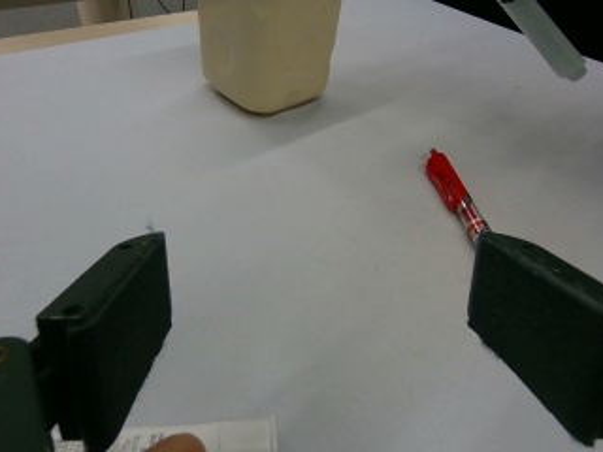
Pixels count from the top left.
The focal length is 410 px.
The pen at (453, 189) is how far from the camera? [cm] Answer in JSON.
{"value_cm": 26.0}

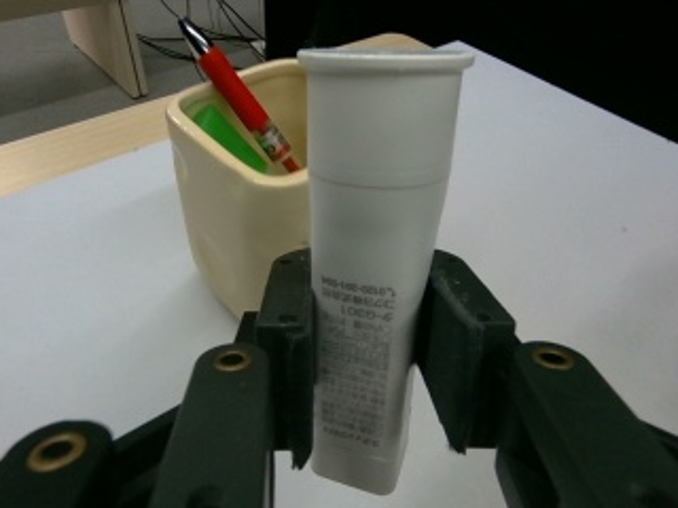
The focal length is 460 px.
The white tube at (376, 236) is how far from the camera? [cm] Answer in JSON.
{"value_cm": 7.7}

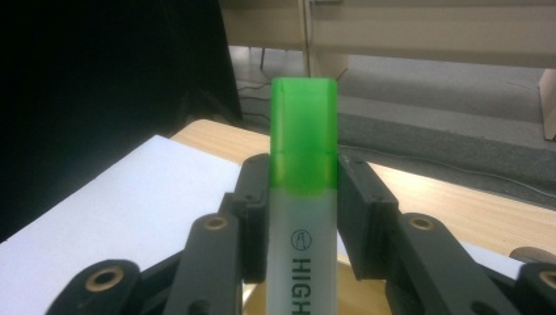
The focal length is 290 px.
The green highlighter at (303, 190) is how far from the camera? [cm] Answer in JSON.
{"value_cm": 7.9}

